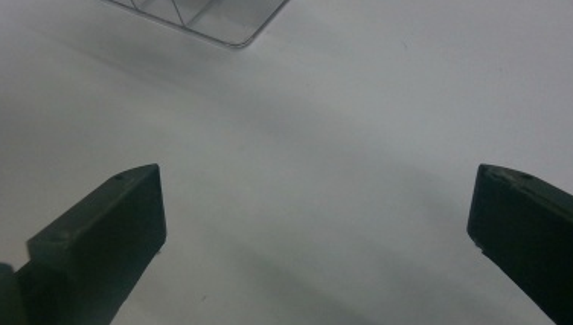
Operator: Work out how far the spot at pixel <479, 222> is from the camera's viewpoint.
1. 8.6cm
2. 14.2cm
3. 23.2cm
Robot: 1. 8.6cm
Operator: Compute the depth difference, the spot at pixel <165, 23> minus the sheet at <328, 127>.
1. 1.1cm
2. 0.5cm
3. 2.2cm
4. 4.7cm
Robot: 4. 4.7cm
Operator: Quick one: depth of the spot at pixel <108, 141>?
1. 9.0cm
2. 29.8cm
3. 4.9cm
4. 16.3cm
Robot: 4. 16.3cm
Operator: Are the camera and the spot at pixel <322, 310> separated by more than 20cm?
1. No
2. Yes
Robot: 1. No
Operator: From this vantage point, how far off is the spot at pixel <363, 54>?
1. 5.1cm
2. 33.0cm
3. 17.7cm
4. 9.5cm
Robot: 3. 17.7cm
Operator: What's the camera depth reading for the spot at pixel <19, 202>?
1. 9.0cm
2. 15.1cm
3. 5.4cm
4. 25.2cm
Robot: 2. 15.1cm
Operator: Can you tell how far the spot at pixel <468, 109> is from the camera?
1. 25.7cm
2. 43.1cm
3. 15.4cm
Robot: 3. 15.4cm
